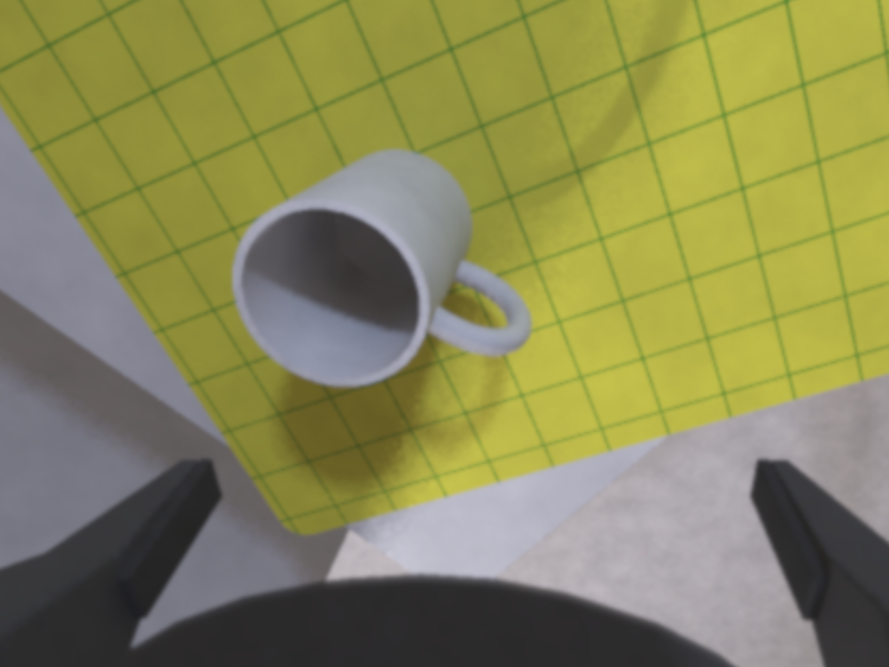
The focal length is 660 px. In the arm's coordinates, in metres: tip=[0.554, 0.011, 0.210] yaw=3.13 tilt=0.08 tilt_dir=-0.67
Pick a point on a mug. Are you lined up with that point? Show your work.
Mug: pixel (357, 281)
Going straight down, the gripper lands at: (538, 221)
Gap right in the image ≈ -0.082 m
Gap up in the image ≈ -0.025 m
Image right, in the arm's axes = (cos(yaw), sin(yaw)) = (cos(3.13), sin(3.13)) = (-1.000, 0.012)
Image up, in the arm's axes = (-sin(yaw), cos(yaw)) = (-0.012, -1.000)
Move = gap right · image right + gap up · image up = -0.082 · (-1.000, 0.012) + (-0.025) · (-0.012, -1.000) = (0.082, 0.024) m
Goal = tip + move = (0.554, 0.011) + (0.082, 0.024) = (0.636, 0.035) m
Length of the move = √(0.082² + 0.024²) = 0.085 m
Lined up (within 0.02 m)? 0.085 ≥ 0.02, so no
